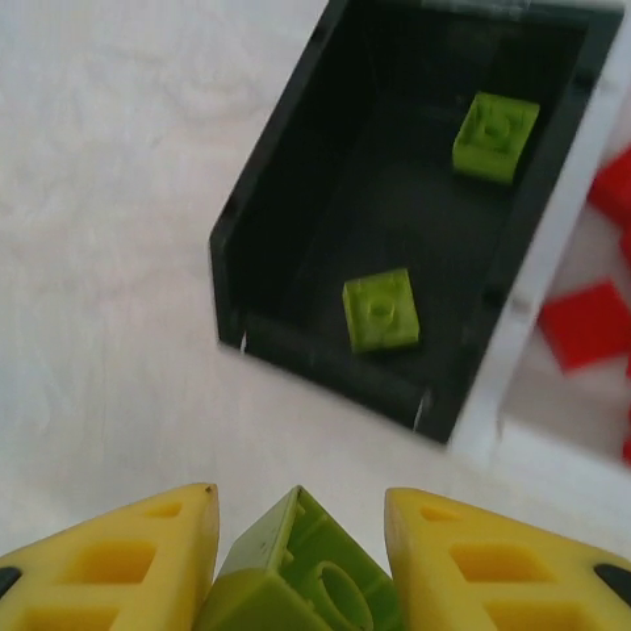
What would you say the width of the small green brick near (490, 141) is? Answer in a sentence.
My estimate is 3.3cm.
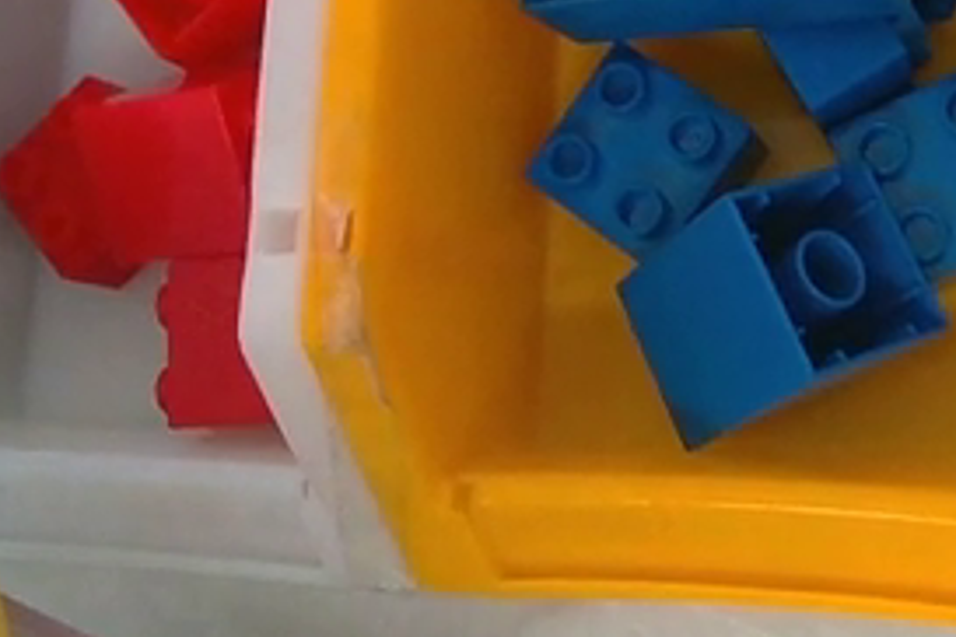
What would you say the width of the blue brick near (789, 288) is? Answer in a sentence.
My estimate is 3.1cm.
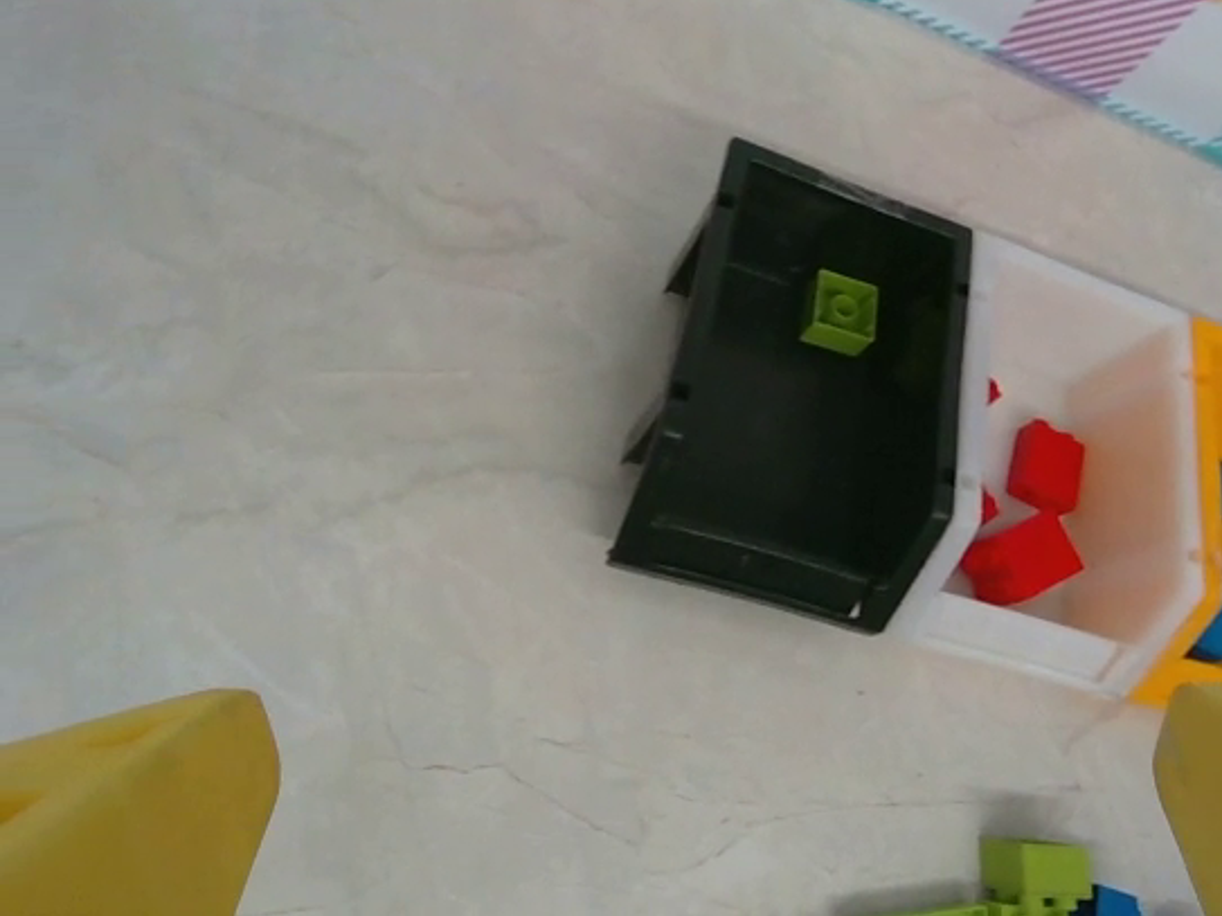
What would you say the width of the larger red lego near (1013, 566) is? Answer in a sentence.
My estimate is 3.1cm.
